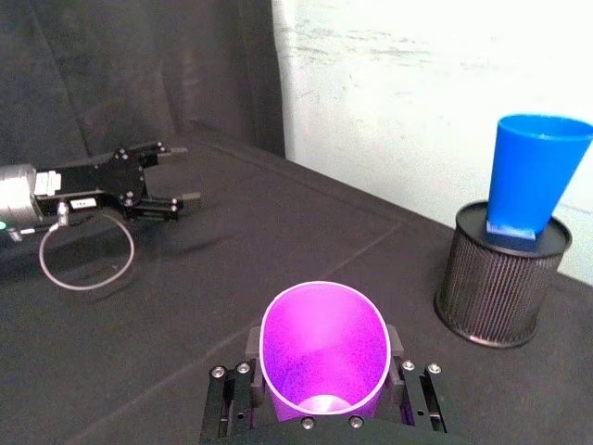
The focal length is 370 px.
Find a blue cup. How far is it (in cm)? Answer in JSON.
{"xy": [540, 150], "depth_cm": 24.6}
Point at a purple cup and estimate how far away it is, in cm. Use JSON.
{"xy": [324, 338], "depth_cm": 17.0}
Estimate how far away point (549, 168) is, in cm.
25.1
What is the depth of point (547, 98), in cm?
56.1
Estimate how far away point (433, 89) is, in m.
0.70
